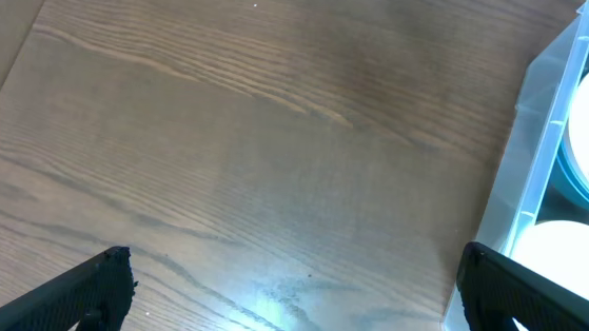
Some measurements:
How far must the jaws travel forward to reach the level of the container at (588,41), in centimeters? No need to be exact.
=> 22 centimeters
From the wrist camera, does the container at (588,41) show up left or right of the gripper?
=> Right
